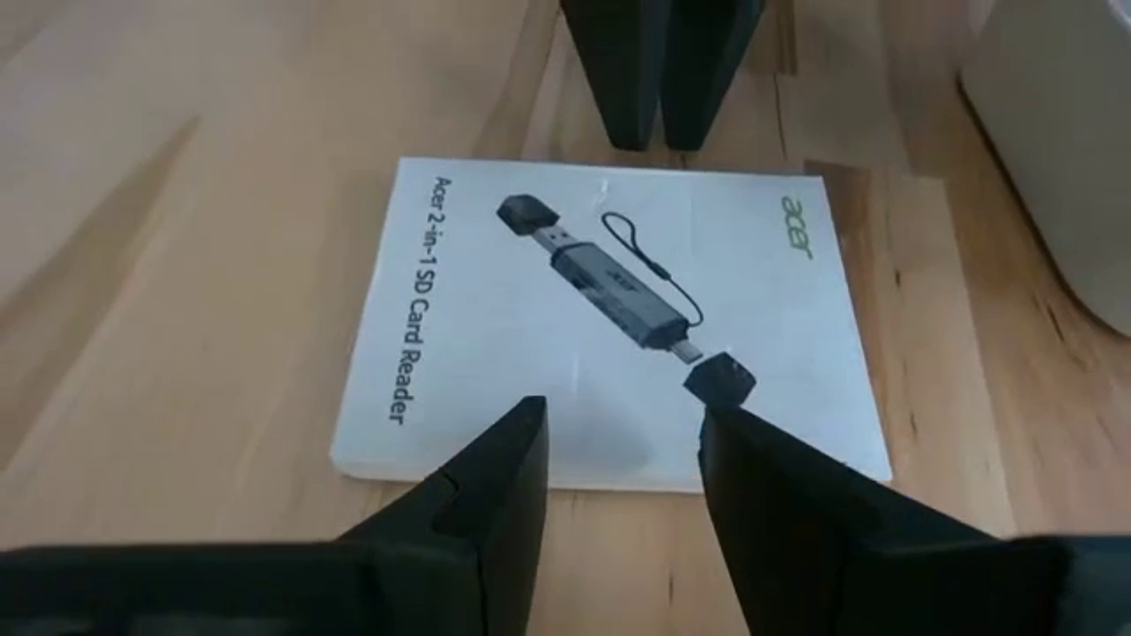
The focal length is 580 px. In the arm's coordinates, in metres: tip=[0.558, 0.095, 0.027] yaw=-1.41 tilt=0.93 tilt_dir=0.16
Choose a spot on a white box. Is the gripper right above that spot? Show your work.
White box: at (485, 336)
Where the gripper would land: (625, 442)
Error right in the picture ≈ -0.031 m
Error up in the picture ≈ 0.023 m
Picture right, in the arm's axes = (cos(yaw), sin(yaw)) = (cos(-1.41), sin(-1.41)) = (0.160, -0.987)
Picture up, in the arm's axes = (-sin(yaw), cos(yaw)) = (0.987, 0.160)
Move = error right * picture right + error up * picture up = -0.031 * (0.160, -0.987) + 0.023 * (0.987, 0.160) = (0.018, 0.034) m
Target = tip + move = (0.558, 0.095) + (0.018, 0.034) = (0.576, 0.129) m
Distance to move = sqrt(0.018^2 + 0.034^2) = 0.038 m
Lined up (within 0.02 m)? 0.038 >= 0.02, so no
